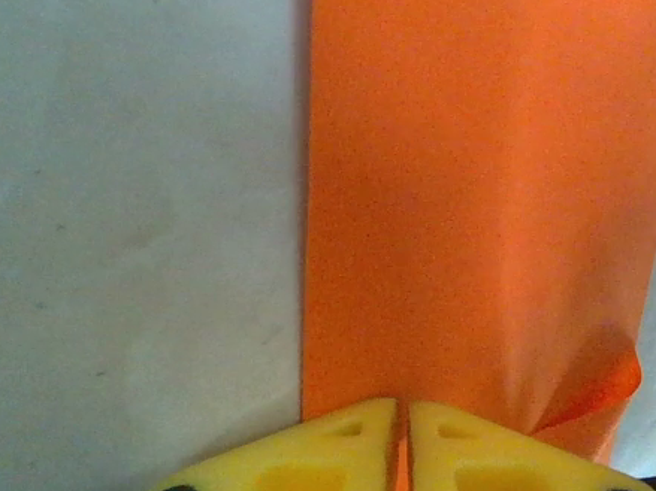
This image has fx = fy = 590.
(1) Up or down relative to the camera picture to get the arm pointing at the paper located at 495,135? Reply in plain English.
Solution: Up, in the image.
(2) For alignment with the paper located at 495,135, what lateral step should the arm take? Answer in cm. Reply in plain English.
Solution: Approximately 1.4cm right.
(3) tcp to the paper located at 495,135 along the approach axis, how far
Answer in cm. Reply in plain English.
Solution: Looks like 1.6cm.
